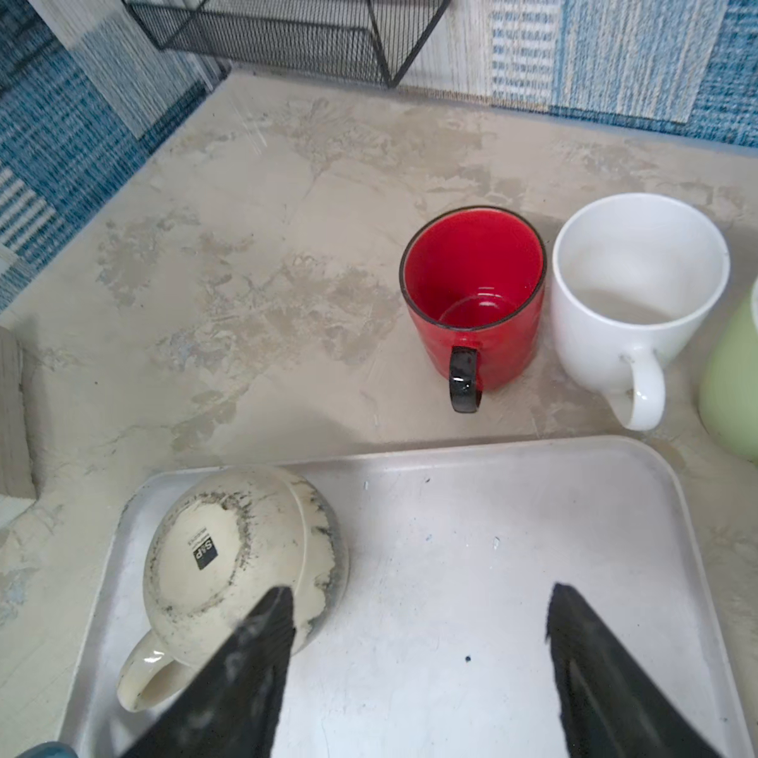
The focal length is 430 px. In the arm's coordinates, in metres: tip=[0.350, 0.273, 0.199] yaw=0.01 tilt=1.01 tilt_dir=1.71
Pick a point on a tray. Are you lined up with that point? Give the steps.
Tray: at (422, 674)
Spot straight below the gripper: (479, 631)
Gap right in the image ≈ -0.034 m
Gap up in the image ≈ -0.020 m
Image right, in the arm's axes = (cos(yaw), sin(yaw)) = (cos(0.01), sin(0.01)) = (1.000, 0.010)
Image up, in the arm's axes = (-sin(yaw), cos(yaw)) = (-0.010, 1.000)
Move = gap right × image right + gap up × image up = -0.034 × (1.000, 0.010) + (-0.020) × (-0.010, 1.000) = (-0.034, -0.020) m
New position = tip + move = (0.350, 0.273) + (-0.034, -0.020) = (0.316, 0.253) m
Length of the move = √((-0.034)² + (-0.020)²) = 0.039 m
Lined up (within 0.02 m)? 0.039 ≥ 0.02, so no
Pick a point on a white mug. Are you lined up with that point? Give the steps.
White mug: at (640, 266)
Spot straight below the gripper: (479, 631)
Gap right in the image ≈ 0.118 m
Gap up in the image ≈ 0.180 m
Image right, in the arm's axes = (cos(yaw), sin(yaw)) = (cos(0.01), sin(0.01)) = (1.000, 0.010)
Image up, in the arm's axes = (-sin(yaw), cos(yaw)) = (-0.010, 1.000)
Move = gap right × image right + gap up × image up = 0.118 × (1.000, 0.010) + 0.180 × (-0.010, 1.000) = (0.116, 0.181) m
New position = tip + move = (0.350, 0.273) + (0.116, 0.181) = (0.466, 0.454) m
Length of the move = √(0.116² + 0.181²) = 0.215 m
Lined up (within 0.02 m)? 0.215 ≥ 0.02, so no
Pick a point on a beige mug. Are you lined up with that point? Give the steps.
Beige mug: at (249, 532)
Spot straight below the gripper: (479, 631)
Gap right in the image ≈ -0.100 m
Gap up in the image ≈ 0.039 m
Image right, in the arm's axes = (cos(yaw), sin(yaw)) = (cos(0.01), sin(0.01)) = (1.000, 0.010)
Image up, in the arm's axes = (-sin(yaw), cos(yaw)) = (-0.010, 1.000)
Move = gap right × image right + gap up × image up = -0.100 × (1.000, 0.010) + 0.039 × (-0.010, 1.000) = (-0.100, 0.038) m
New position = tip + move = (0.350, 0.273) + (-0.100, 0.038) = (0.250, 0.311) m
Length of the move = √((-0.100)² + 0.038²) = 0.107 m
Lined up (within 0.02 m)? 0.107 ≥ 0.02, so no
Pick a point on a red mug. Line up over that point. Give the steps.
Red mug: at (472, 270)
Spot straight below the gripper: (479, 631)
Gap right in the image ≈ 0.015 m
Gap up in the image ≈ 0.216 m
Image right, in the arm's axes = (cos(yaw), sin(yaw)) = (cos(0.01), sin(0.01)) = (1.000, 0.010)
Image up, in the arm's axes = (-sin(yaw), cos(yaw)) = (-0.010, 1.000)
Move = gap right × image right + gap up × image up = 0.015 × (1.000, 0.010) + 0.216 × (-0.010, 1.000) = (0.013, 0.216) m
New position = tip + move = (0.350, 0.273) + (0.013, 0.216) = (0.363, 0.489) m
Length of the move = √(0.013² + 0.216²) = 0.216 m
Lined up already (within 0.02 m)? 0.216 ≥ 0.02, so no
